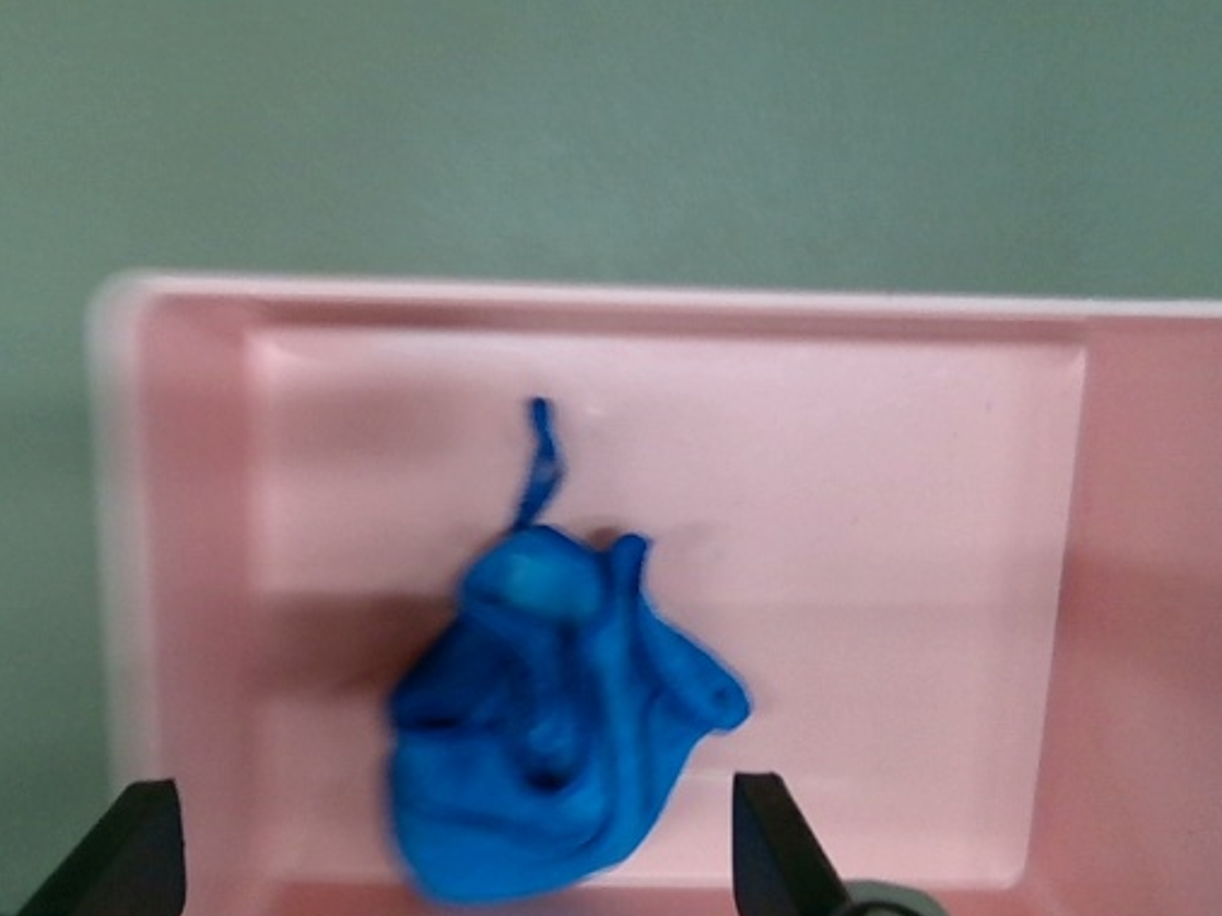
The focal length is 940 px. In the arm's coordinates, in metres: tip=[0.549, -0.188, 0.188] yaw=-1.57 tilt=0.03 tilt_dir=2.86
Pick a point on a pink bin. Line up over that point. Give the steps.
Pink bin: at (972, 533)
Spot straight below the gripper: (487, 561)
Error right in the image: about 0.178 m
Error up in the image: about 0.001 m
Image right, in the arm's axes = (cos(yaw), sin(yaw)) = (cos(-1.57), sin(-1.57)) = (0.001, -1.000)
Image up, in the arm's axes = (-sin(yaw), cos(yaw)) = (1.000, 0.001)
Move = error right * image right + error up * image up = 0.178 * (0.001, -1.000) + 0.001 * (1.000, 0.001) = (0.001, -0.178) m
Goal = tip + move = (0.549, -0.188) + (0.001, -0.178) = (0.550, -0.366) m
Distance to move = sqrt(0.001^2 + (-0.178)^2) = 0.178 m
Lined up already (within 0.02 m)? 0.178 >= 0.02, so no
